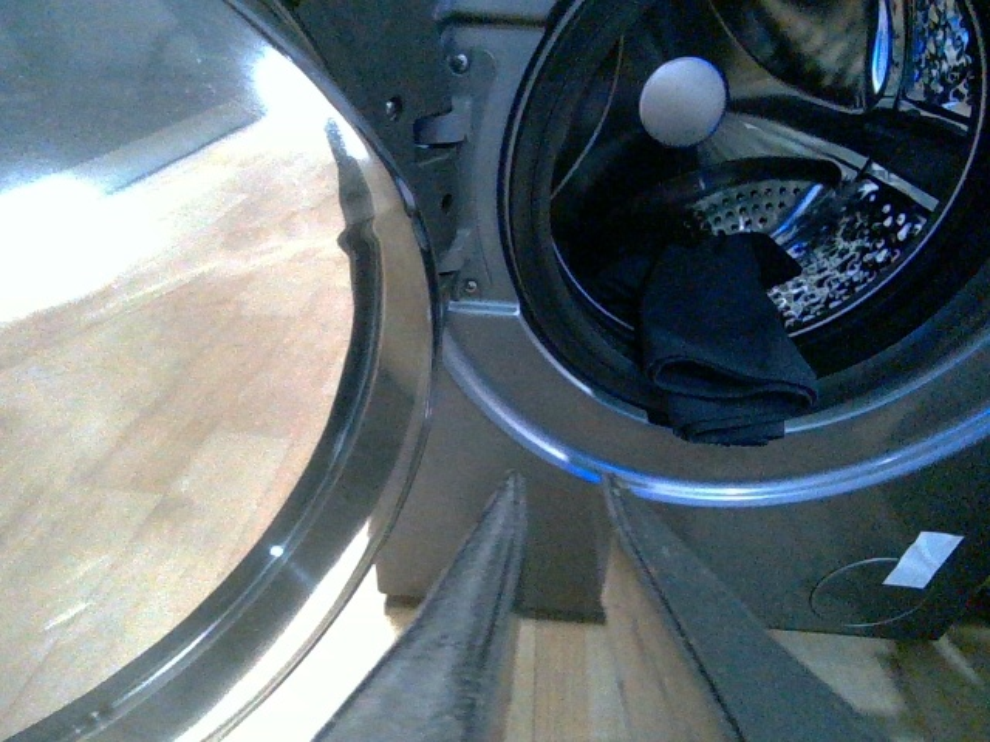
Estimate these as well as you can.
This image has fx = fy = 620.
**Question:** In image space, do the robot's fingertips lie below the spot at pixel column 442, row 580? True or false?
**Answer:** False

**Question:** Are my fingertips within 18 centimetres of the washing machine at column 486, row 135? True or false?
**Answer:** False

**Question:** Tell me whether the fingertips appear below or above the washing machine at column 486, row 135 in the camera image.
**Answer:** Below

